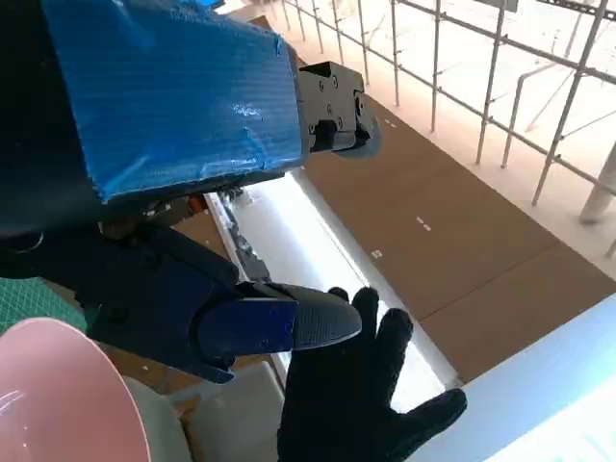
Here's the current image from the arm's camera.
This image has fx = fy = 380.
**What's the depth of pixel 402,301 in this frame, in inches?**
81.4 in

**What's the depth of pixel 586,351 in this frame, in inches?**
36.2 in

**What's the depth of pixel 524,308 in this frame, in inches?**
73.7 in

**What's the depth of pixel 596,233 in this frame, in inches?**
89.2 in

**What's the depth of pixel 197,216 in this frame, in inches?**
106.7 in

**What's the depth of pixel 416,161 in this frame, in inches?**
105.8 in

